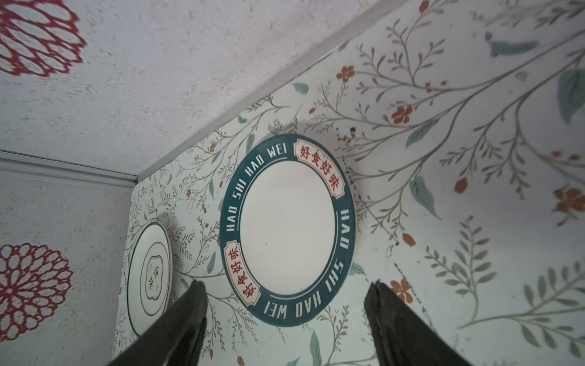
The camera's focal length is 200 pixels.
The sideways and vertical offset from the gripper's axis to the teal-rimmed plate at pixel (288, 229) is 0.3 centimetres left and 6.0 centimetres down.
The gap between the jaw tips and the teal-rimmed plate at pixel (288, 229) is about 13.3 centimetres.
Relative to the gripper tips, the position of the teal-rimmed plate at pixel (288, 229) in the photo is higher.
